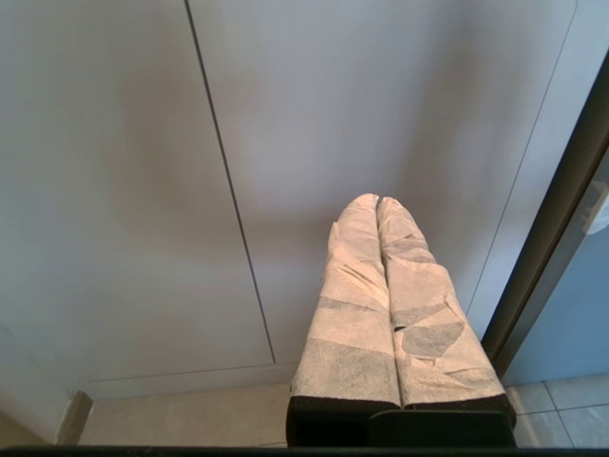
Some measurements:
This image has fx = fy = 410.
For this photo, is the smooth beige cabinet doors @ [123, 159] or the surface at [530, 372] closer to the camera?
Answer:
the smooth beige cabinet doors @ [123, 159]
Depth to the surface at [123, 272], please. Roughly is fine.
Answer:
roughly 76 centimetres
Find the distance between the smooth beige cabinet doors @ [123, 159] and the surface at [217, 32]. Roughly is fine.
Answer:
roughly 23 centimetres
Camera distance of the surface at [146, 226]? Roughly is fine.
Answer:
roughly 69 centimetres
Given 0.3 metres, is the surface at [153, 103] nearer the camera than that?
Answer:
no
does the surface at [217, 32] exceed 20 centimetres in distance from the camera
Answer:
yes
